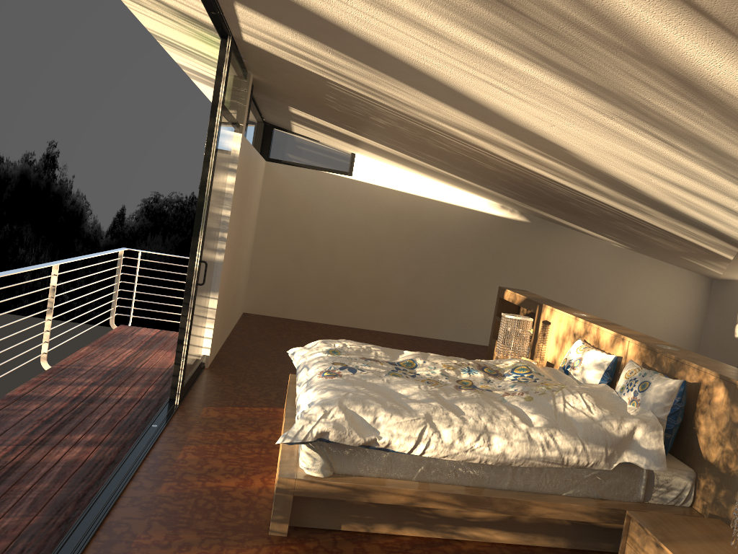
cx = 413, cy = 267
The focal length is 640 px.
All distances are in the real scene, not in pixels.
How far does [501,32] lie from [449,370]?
7.01ft

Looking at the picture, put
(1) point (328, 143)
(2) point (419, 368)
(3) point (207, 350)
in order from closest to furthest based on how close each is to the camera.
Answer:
(2) point (419, 368) < (3) point (207, 350) < (1) point (328, 143)

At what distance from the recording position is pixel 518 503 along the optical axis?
300 cm

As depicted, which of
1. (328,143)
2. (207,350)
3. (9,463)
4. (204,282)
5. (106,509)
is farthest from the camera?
(328,143)

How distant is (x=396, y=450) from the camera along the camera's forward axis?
9.65 feet

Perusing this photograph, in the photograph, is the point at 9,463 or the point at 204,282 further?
the point at 204,282

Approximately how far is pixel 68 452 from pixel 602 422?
274cm

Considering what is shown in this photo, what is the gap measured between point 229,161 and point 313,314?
3740mm

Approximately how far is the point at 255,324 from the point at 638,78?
5.95 m

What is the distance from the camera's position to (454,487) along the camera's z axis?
3017 millimetres

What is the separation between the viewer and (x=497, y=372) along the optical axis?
13.7 ft

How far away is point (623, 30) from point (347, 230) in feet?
21.1

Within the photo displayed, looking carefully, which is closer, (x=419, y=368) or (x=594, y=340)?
(x=419, y=368)

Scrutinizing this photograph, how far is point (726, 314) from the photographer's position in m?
8.94

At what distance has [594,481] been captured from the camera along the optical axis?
3153 millimetres

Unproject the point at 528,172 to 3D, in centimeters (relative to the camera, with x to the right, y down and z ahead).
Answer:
(100, -83, 553)

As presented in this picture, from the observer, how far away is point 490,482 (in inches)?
121

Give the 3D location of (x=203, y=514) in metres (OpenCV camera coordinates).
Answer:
(-0.96, 1.13, 2.91)

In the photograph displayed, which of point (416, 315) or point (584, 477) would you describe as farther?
point (416, 315)

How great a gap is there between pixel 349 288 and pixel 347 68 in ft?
15.6

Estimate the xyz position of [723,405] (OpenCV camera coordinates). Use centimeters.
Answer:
(154, 68, 316)

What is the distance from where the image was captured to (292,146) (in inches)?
326

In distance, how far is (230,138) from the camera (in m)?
4.86
